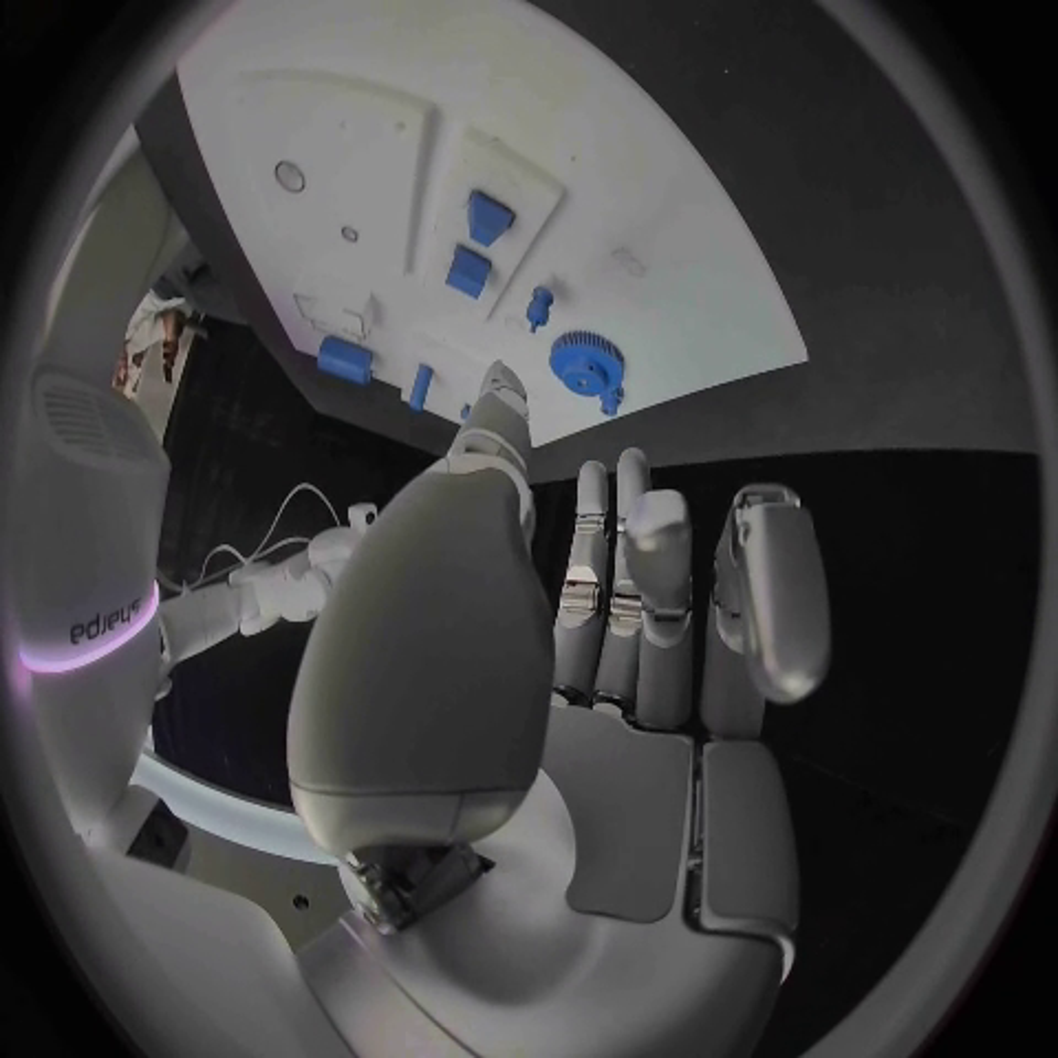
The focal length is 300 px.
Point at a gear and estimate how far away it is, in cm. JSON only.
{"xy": [583, 360], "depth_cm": 19.9}
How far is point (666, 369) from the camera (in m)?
0.196
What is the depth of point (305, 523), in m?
1.100
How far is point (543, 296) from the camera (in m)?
0.147
